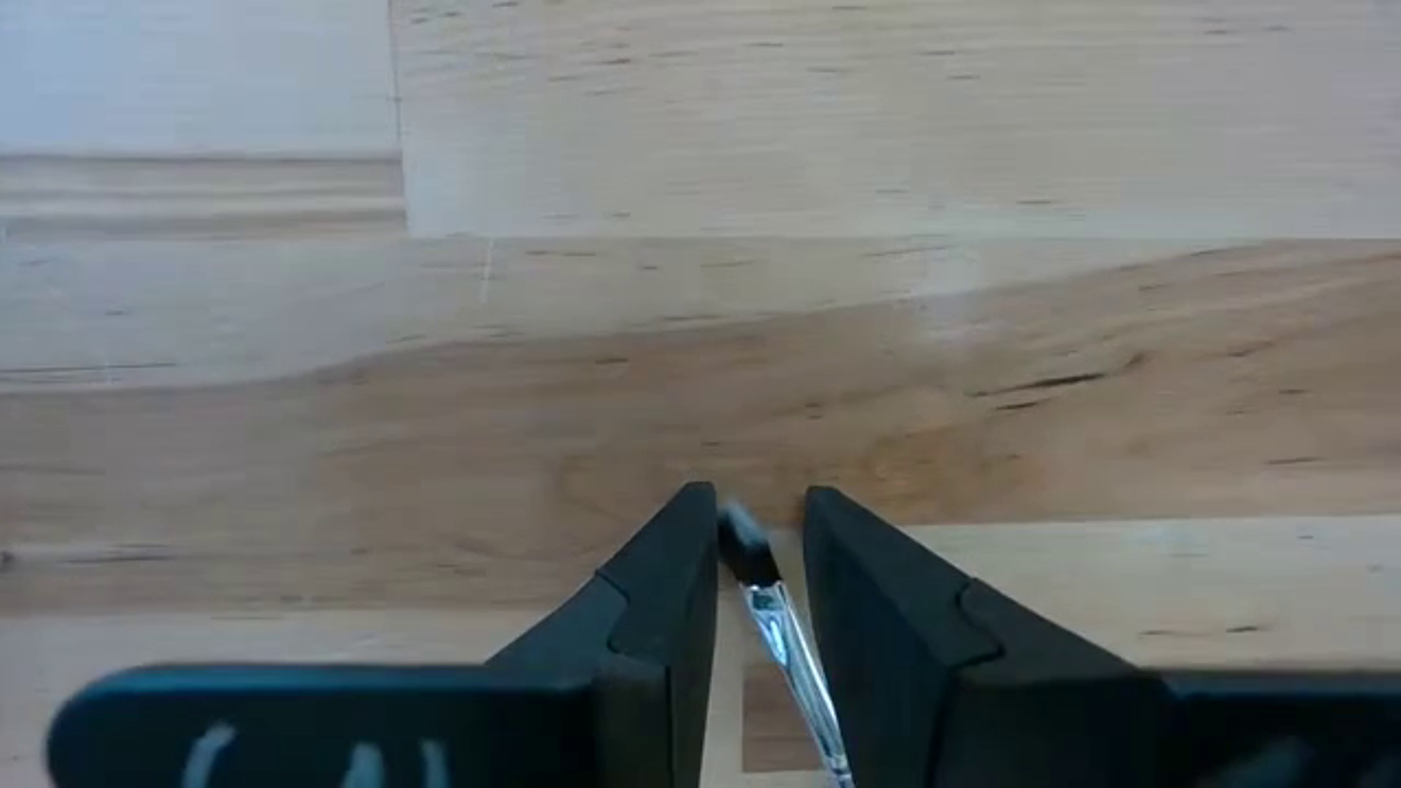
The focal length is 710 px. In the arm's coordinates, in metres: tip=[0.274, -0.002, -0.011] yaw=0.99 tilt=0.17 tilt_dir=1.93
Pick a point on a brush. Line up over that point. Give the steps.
Brush: at (747, 554)
Going straight down, the gripper lands at: (770, 523)
Offset right in the image ≈ -0.005 m
Offset up in the image ≈ -0.001 m
Image right, in the arm's axes = (cos(yaw), sin(yaw)) = (cos(0.99), sin(0.99)) = (0.549, 0.836)
Image up, in the arm's axes = (-sin(yaw), cos(yaw)) = (-0.836, 0.549)
Move = offset right × image right + offset up × image up = -0.005 × (0.549, 0.836) + (-0.001) × (-0.836, 0.549) = (-0.002, -0.005) m
Target = tip + move = (0.274, -0.002) + (-0.002, -0.005) = (0.272, -0.007) m
Distance to move = √((-0.002)² + (-0.005)²) = 0.005 m
Already lined up (within 0.02 m)? 0.005 < 0.02, so yes
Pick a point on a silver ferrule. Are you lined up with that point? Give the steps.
Silver ferrule: at (767, 598)
Going straight down, the gripper lands at: (770, 523)
Offset right in the image ≈ -0.002 m
Offset up in the image ≈ -0.008 m
Image right, in the arm's axes = (cos(yaw), sin(yaw)) = (cos(0.99), sin(0.99)) = (0.549, 0.836)
Image up, in the arm's axes = (-sin(yaw), cos(yaw)) = (-0.836, 0.549)
Move = offset right × image right + offset up × image up = -0.002 × (0.549, 0.836) + (-0.008) × (-0.836, 0.549) = (0.006, -0.006) m
Target = tip + move = (0.274, -0.002) + (0.006, -0.006) = (0.280, -0.008) m
Distance to move = √(0.006² + (-0.006)²) = 0.008 m
Lined up (within 0.02 m)? 0.008 < 0.02, so yes
